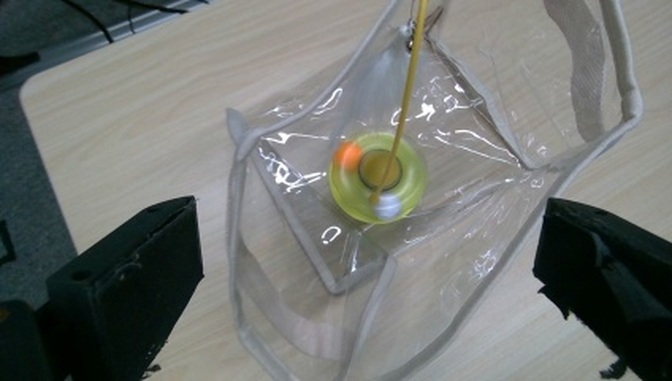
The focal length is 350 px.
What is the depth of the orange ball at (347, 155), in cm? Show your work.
Real span ≈ 2.3 cm
Edge pixels: (342, 168), (354, 143)
Apparent span = sqrt((354 - 342)^2 + (168 - 143)^2) = 28 px
Distance = focal length * real span / apparent span = 350 * 2.3 / 28 = 28.7 cm
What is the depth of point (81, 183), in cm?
34.1
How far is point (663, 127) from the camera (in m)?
0.382
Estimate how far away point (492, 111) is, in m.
0.369
